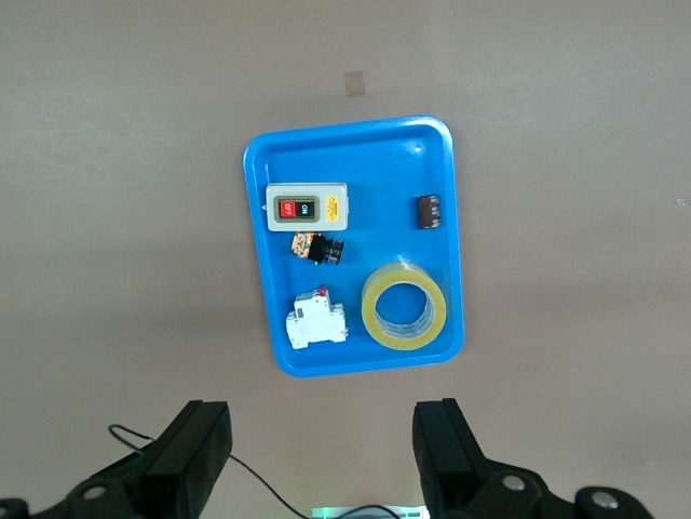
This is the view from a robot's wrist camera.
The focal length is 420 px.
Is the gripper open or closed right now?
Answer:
The gripper is open.
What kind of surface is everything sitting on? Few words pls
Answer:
A plain greyish-beige surface
From where this photo was taken, how far away is the blue tray at <346, 138>? Answer in a sentence.
Answer:
From the lens, the blue tray at <346, 138> is about 53.1 centimetres away.
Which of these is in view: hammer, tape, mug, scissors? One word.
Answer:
Tape
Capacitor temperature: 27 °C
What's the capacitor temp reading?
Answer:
The capacitor temperature is 27 °C.
Say the depth of the surface at <335, 460>. Answer in a sentence.
Answer:
From the viewpoint of this photo, the surface at <335, 460> is 65.5 centimetres away.
Camera distance of the surface at <495, 248>? Answer in a sentence.
Answer:
The estimated depth of the surface at <495, 248> from the camera is 58.0 centimetres.
